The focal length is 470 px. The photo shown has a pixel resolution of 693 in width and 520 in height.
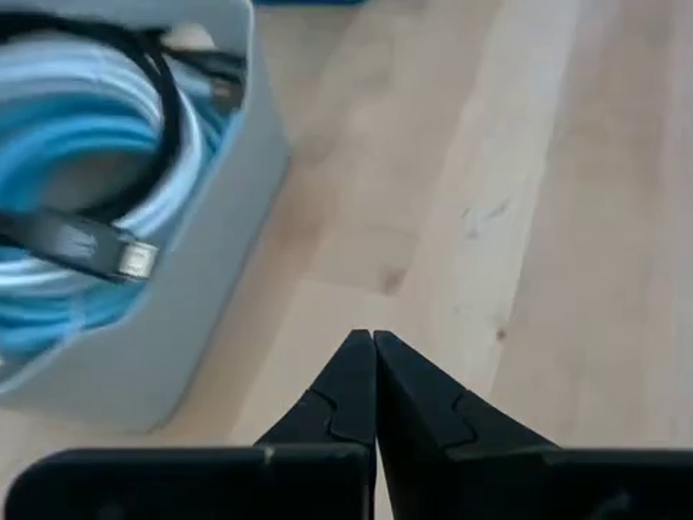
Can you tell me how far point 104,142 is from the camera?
0.231 meters

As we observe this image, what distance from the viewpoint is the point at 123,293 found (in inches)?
6.87

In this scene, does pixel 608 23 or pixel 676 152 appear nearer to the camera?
pixel 676 152

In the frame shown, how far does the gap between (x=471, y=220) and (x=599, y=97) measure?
0.324ft

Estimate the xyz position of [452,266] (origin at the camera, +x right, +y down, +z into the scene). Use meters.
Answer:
(0.046, 0.003, 0.207)

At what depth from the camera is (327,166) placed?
0.256 metres

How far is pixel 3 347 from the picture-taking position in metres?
0.156

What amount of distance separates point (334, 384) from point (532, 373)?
12.3 cm

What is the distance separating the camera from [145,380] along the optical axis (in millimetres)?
175

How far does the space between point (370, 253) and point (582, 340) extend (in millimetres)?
94

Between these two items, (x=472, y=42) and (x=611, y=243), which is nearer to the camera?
(x=611, y=243)

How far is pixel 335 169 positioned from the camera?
0.253m

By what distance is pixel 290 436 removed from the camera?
60 millimetres

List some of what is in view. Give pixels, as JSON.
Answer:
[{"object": "USB cable", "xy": [77, 237]}]

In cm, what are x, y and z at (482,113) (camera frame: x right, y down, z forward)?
(7.2, -7.8, 25.3)

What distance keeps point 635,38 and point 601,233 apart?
13.3 centimetres

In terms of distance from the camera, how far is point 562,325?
183 mm

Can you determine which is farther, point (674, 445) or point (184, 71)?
point (184, 71)
